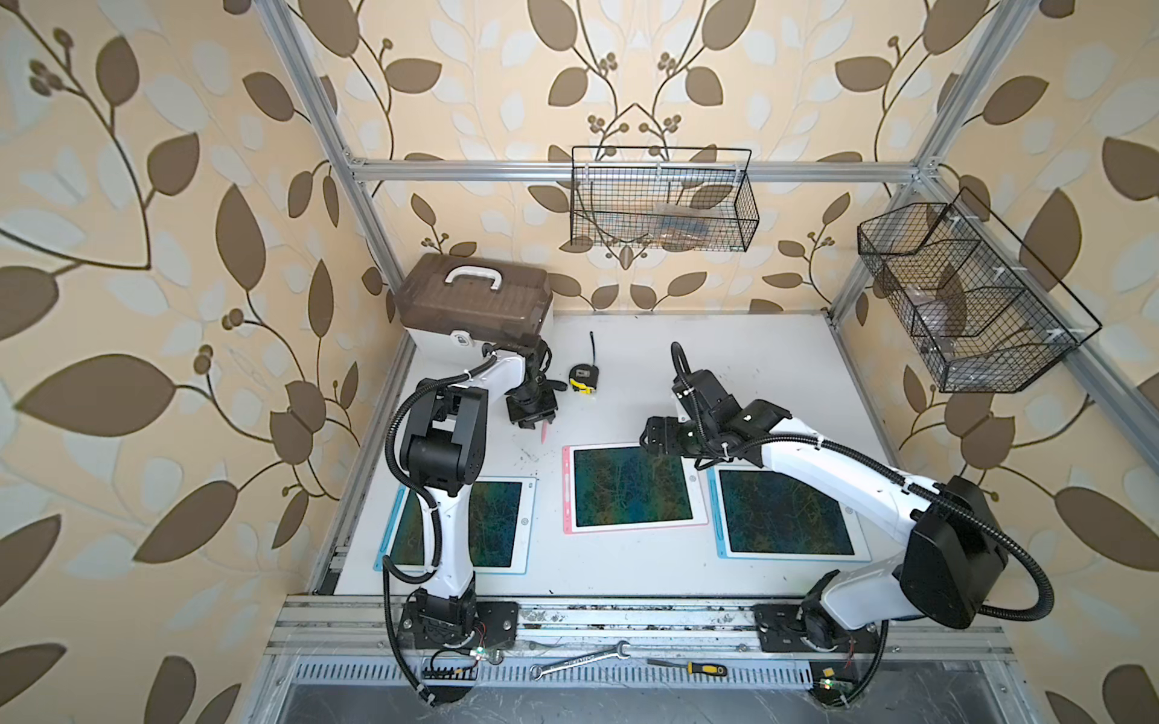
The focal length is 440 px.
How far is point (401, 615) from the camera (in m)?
0.77
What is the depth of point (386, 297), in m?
1.14
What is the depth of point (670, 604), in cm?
78.6
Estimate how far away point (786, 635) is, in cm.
74.7
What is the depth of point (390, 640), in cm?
73.9
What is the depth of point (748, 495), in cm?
90.4
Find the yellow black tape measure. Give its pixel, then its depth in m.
(584, 379), 1.071 m
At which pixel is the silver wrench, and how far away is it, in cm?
(617, 651), 73.1 cm
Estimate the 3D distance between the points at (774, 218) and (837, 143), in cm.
18.8
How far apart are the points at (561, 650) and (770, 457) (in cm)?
49.2
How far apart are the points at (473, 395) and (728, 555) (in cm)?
57.8
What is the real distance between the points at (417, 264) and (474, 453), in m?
0.64
